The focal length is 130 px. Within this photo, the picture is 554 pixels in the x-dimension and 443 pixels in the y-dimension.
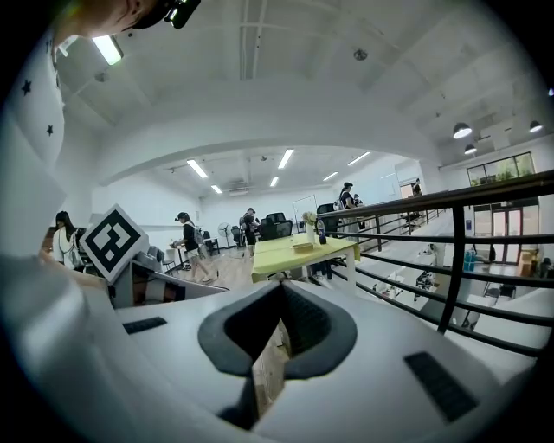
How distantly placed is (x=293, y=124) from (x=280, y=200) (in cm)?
409.5

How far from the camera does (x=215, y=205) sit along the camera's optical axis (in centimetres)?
543.4

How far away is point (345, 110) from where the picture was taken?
1.721m

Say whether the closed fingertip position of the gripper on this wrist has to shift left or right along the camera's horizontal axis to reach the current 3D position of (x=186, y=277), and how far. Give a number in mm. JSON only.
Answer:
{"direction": "left", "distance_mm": 2439}

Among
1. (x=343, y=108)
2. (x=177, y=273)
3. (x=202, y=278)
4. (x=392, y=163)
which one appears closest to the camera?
(x=343, y=108)

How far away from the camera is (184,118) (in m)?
1.334

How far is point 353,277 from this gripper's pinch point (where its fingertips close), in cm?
113.6

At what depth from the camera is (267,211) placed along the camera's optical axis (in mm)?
5673

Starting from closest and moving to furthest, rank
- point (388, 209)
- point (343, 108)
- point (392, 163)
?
point (388, 209)
point (343, 108)
point (392, 163)

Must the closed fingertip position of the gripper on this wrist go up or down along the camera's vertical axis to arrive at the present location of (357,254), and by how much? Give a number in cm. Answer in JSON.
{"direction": "down", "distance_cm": 24.6}

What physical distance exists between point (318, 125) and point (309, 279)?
8.148ft

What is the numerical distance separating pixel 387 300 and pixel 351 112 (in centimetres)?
273.7

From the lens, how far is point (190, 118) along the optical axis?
1.353 m

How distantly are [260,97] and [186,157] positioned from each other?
1.390 meters

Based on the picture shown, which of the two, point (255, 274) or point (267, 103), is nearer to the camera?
point (255, 274)

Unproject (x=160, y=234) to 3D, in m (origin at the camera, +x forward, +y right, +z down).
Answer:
(3.272, -3.814, 0.541)

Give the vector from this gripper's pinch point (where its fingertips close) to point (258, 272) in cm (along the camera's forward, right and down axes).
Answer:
(66.8, -13.0, 29.2)

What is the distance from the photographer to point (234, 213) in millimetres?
5532

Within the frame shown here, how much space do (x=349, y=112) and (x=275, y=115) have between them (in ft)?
4.355

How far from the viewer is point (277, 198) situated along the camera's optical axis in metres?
5.710

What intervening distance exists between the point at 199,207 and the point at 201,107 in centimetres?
487.4

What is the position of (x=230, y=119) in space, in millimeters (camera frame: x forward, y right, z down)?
(1491, -688, -1362)

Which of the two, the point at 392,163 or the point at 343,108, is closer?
the point at 343,108

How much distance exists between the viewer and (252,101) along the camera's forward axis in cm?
148.0

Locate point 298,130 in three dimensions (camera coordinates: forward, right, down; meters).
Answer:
(1.719, 0.266, -1.309)

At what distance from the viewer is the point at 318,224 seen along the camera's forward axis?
113.7 centimetres

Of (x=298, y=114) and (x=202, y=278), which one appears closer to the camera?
(x=298, y=114)
